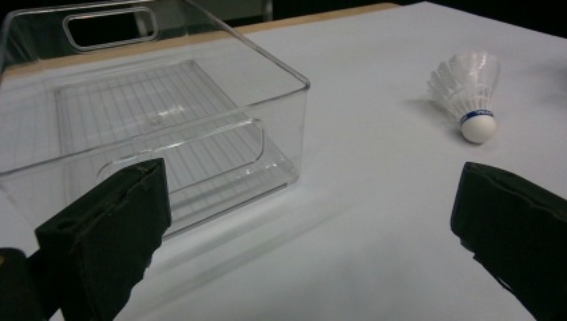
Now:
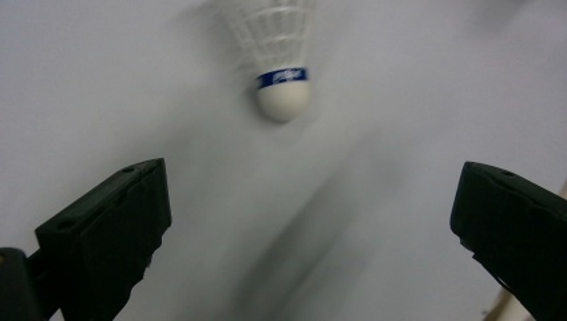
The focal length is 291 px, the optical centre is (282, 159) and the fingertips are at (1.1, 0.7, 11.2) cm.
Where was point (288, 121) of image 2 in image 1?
[482, 143]
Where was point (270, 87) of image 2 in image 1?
[472, 118]
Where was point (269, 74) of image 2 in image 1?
[467, 114]
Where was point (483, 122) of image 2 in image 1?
out of view
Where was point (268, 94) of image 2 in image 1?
[470, 121]
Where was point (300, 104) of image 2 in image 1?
[490, 131]
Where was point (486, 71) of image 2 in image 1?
out of view
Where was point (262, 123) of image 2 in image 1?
[463, 145]
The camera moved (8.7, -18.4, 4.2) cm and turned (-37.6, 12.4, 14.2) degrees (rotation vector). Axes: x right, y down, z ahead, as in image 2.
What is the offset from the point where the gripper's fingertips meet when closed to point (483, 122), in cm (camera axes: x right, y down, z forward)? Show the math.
Match in image 1: out of view, so can't triangulate
Depth by eye ≈ 16.9 cm
Right of the camera = (x − centre x) × depth ÷ focal length = (483 − 282) × 16.9 ÷ 291 = 11.7 cm
Down from the camera = (y − centre y) × depth ÷ focal length = (122 − 159) × 16.9 ÷ 291 = -2.1 cm
From the fingertips = (right, down, depth) − fingertips = (11.7, -2.1, 16.9) − (1.1, 0.7, 11.2) = (10.6, -2.8, 5.7) cm
Between the fingers? no
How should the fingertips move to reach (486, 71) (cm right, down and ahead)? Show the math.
Match in image 1: out of view, so can't triangulate
Depth by eye ≈ 17.6 cm
Right of the camera ≈ 12.5 cm
Down from the camera ≈ -5.4 cm
From the fingertips = (right, down, depth) − fingertips = (12.5, -5.4, 17.6) − (1.1, 0.7, 11.2) = (11.4, -6.1, 6.4) cm
Between the fingers? no
